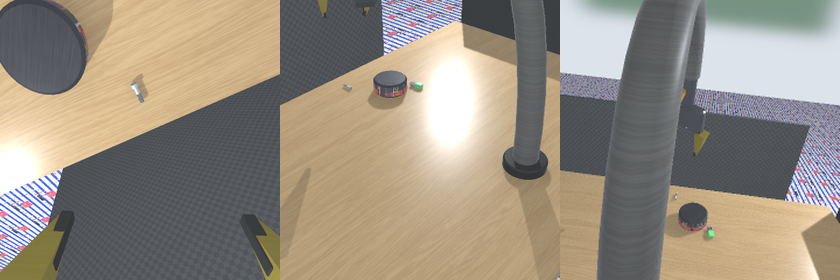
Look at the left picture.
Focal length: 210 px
Relative to the jaws and in their own frame, the can is 10.3cm to the left, 7.3cm up and 13.9cm forward.
The gap from the gripper tips to the bolt is around 18.5cm.
